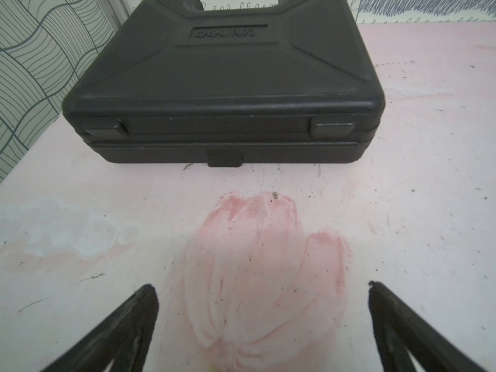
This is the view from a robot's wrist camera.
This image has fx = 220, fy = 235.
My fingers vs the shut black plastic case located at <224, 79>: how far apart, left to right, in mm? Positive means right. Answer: -27
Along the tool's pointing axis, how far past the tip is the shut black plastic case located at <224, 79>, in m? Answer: 0.103
